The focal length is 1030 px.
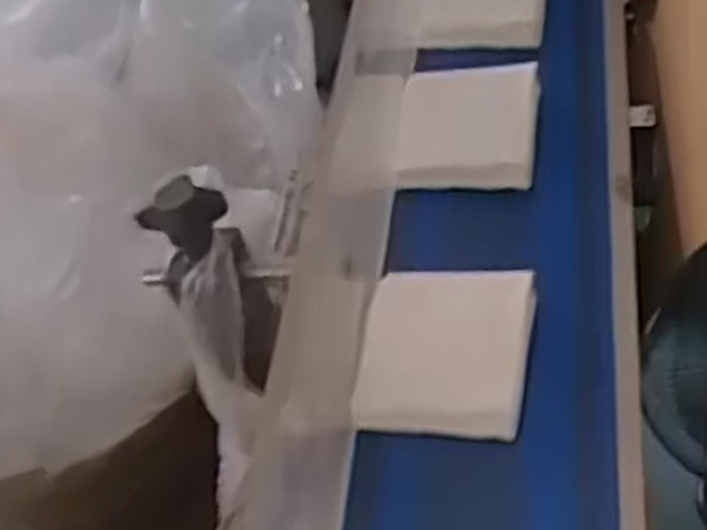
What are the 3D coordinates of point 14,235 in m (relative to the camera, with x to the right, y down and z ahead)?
(-0.270, -0.022, 0.901)

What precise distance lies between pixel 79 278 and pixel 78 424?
0.12 meters

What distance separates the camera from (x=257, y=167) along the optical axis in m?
1.02

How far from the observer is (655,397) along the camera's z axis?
1314mm

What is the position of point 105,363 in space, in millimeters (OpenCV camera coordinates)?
(-206, 86, 922)

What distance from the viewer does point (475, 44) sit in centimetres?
78.3

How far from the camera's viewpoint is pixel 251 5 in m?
1.09

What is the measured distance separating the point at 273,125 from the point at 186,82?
0.13 m

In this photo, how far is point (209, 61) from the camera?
109.1 centimetres

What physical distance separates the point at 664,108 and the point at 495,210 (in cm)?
14.7

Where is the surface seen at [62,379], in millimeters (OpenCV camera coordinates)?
(-240, 98, 918)

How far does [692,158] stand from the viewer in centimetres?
71.4

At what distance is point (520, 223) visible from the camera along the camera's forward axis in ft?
2.23

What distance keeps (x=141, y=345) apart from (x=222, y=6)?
1.198 ft

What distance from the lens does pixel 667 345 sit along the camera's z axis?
131.8cm

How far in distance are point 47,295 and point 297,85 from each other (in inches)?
11.86

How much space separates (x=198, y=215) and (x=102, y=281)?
1.251 ft

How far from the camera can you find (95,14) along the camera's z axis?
104.9 cm
